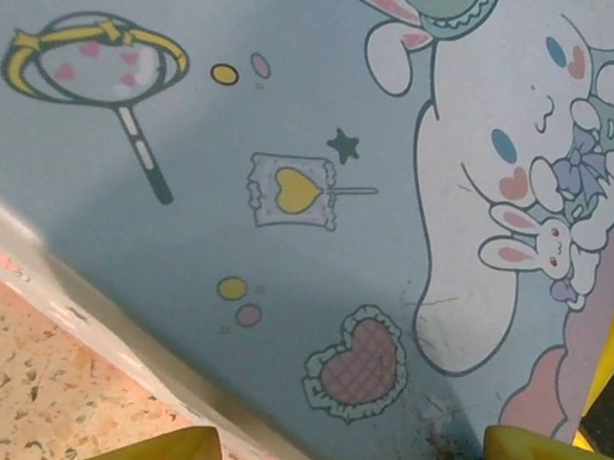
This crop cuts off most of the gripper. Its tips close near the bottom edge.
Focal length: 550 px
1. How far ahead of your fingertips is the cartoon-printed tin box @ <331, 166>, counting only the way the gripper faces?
Approx. 2.0 centimetres
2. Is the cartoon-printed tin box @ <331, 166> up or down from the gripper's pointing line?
Up
